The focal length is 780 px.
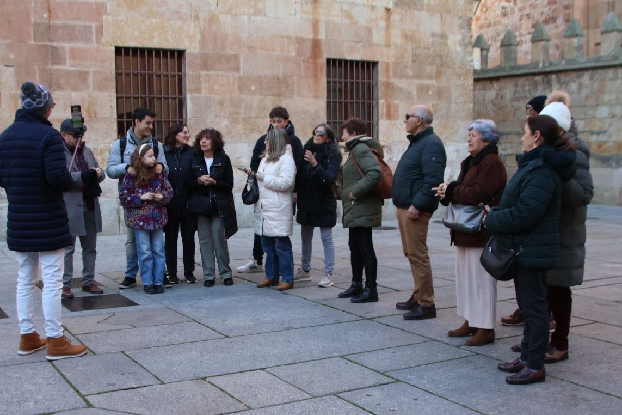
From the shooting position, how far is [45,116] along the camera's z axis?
5.56 meters

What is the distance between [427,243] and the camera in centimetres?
1215

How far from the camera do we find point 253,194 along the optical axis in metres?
8.22

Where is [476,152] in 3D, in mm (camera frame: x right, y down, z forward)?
(1219, -401, 5835)

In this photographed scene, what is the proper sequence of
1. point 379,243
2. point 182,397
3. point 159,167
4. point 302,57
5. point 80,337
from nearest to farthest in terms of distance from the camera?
1. point 182,397
2. point 80,337
3. point 159,167
4. point 379,243
5. point 302,57

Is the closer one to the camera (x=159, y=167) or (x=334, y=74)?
(x=159, y=167)

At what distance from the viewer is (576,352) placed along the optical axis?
581cm

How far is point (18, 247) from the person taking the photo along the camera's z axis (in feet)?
17.5

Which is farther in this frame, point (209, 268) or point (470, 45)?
point (470, 45)

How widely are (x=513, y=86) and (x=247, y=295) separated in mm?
13978

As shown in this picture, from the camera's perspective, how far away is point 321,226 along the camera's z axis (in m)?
8.17

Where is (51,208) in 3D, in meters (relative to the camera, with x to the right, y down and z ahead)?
(-1.81, 0.01, 5.41)

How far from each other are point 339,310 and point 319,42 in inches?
344

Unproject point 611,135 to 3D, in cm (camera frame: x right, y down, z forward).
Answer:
(673, -161, 1795)

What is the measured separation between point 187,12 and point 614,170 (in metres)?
10.3

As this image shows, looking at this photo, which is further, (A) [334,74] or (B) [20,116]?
(A) [334,74]

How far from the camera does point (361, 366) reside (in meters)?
5.34

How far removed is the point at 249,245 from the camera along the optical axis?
11.5 meters

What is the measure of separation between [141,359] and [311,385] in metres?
1.31

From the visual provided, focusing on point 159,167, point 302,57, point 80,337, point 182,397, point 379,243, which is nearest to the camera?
point 182,397

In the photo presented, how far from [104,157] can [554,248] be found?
29.9 feet

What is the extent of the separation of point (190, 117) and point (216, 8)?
6.42 feet

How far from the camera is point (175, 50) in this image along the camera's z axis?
527 inches
